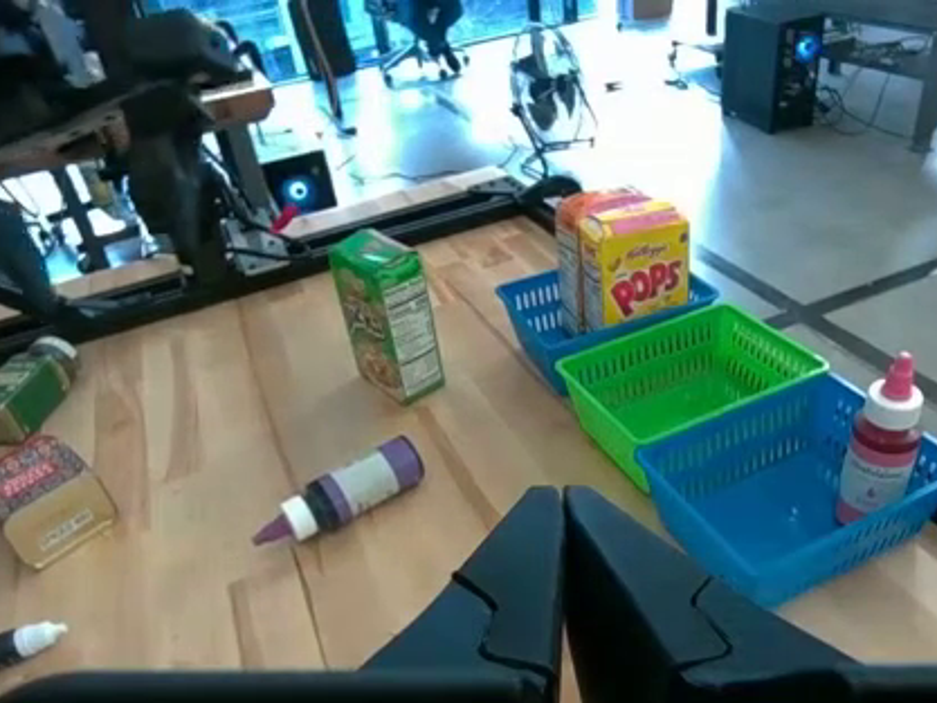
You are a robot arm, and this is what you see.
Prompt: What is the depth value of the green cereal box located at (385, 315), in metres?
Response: 0.543m

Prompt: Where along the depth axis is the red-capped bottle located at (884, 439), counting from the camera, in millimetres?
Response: 390mm

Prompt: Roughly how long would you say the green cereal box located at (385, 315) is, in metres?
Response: 0.139m

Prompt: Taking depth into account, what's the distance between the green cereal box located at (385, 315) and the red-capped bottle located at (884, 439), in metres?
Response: 0.340m

